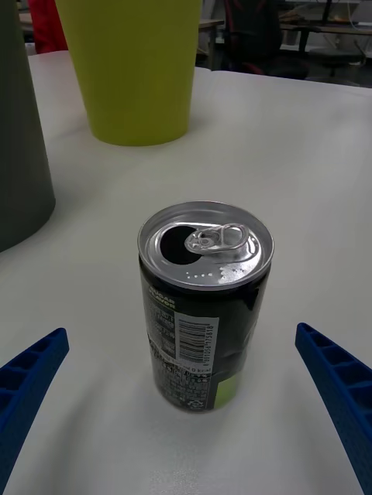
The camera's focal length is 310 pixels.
is the can at 204,302 thinner than 7.6 centimeters across
Return a boolean. true
How far into the scene is the green bin at 132,65, counting from the camera? 37.0 centimeters
